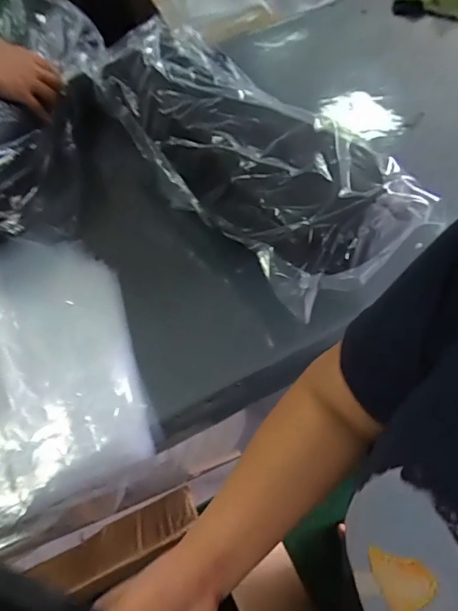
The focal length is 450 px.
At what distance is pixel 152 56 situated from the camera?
0.719 m

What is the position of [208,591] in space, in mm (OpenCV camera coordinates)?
(-16, 228, 360)

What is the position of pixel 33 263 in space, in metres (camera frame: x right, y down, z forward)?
(-0.317, -0.069, 0.732)

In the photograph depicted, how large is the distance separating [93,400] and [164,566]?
317mm

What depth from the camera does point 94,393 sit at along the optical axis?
62.7 centimetres

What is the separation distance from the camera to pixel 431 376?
0.388m

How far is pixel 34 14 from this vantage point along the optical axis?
0.826 metres

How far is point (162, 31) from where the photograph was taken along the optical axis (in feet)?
2.480

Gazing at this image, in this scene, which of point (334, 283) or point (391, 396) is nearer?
point (391, 396)

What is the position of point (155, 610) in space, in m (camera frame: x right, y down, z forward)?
(-0.053, 0.221, 0.326)

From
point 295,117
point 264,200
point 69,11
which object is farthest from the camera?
point 69,11

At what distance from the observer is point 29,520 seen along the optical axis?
1.822 ft

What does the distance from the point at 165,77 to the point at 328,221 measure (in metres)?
0.382

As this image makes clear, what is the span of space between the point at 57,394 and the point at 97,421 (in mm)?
75

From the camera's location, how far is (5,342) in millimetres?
656

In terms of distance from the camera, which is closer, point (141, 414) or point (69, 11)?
point (141, 414)

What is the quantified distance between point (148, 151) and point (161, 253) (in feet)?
1.183

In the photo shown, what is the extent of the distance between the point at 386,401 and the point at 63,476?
0.405 m

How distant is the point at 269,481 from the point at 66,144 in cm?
76.1

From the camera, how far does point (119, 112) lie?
0.775 metres

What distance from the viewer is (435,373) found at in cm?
38.7

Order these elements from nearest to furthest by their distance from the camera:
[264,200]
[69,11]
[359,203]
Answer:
[359,203] < [264,200] < [69,11]
